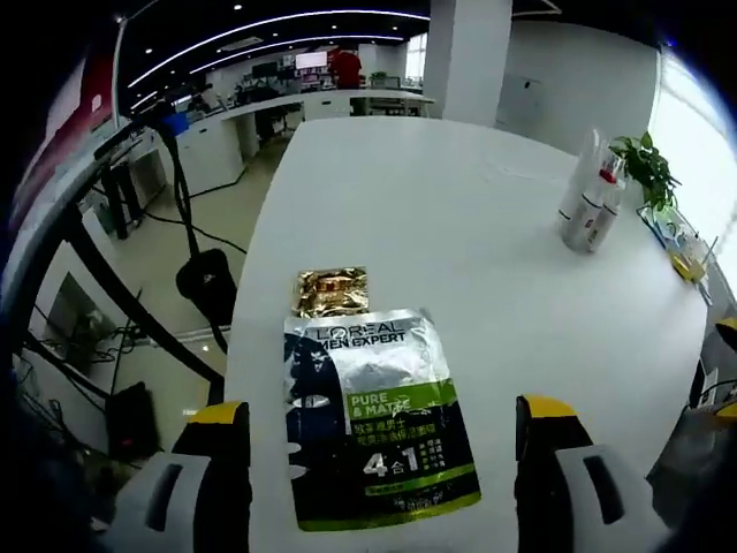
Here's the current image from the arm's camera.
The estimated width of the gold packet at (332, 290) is 6.3 centimeters.
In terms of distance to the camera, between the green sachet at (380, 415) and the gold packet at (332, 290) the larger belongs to the gold packet.
